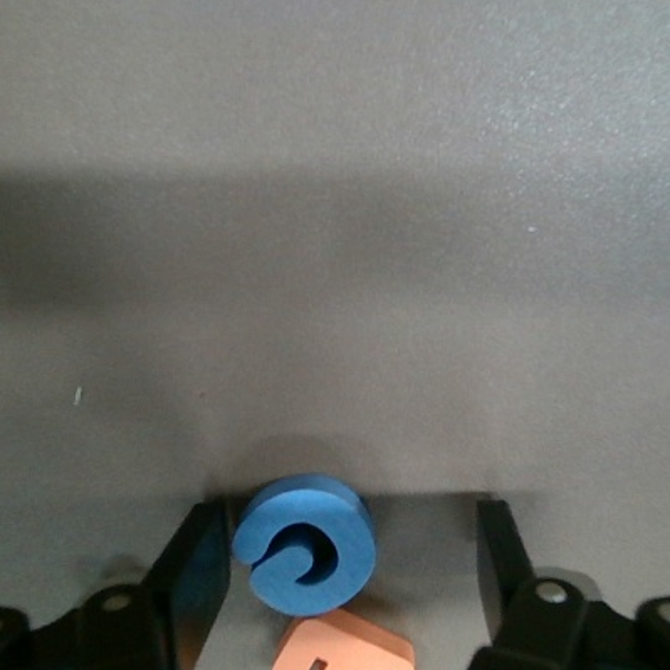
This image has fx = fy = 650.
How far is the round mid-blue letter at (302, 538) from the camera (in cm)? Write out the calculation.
Actual size ≈ 3.2 cm
Edge pixels: (273, 484), (339, 604)
Apparent size = √((339 - 273)² + (604 - 484)²) = 137 px
Distance from the camera = focal length × actual size / apparent size = 650 × 3.2 / 137 = 15.2 cm
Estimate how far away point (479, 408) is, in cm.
15.0
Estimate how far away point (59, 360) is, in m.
0.146
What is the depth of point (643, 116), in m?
0.139
